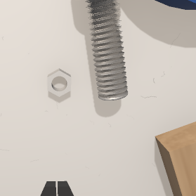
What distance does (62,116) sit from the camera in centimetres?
14.4

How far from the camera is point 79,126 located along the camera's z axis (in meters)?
0.148

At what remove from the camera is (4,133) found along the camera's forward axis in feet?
0.461

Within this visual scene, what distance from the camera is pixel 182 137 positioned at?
0.148m
